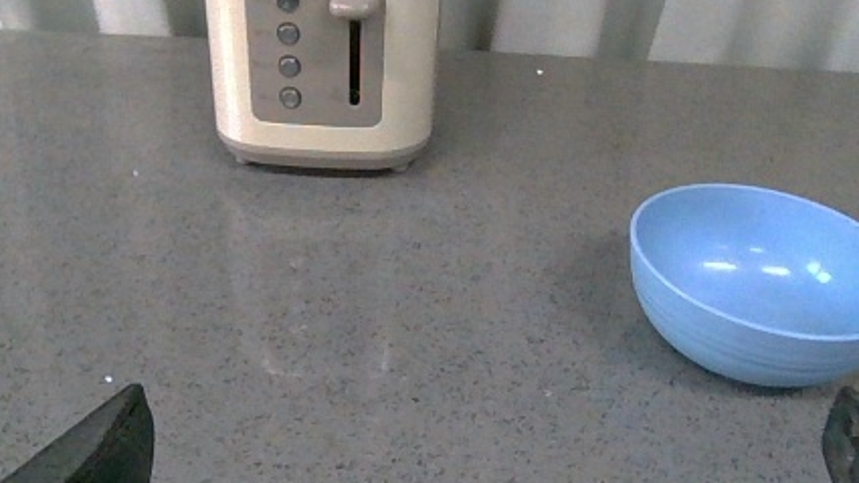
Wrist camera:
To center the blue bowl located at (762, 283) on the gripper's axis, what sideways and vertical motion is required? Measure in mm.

right 187mm, down 168mm

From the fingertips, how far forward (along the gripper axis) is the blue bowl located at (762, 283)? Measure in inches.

11.5in

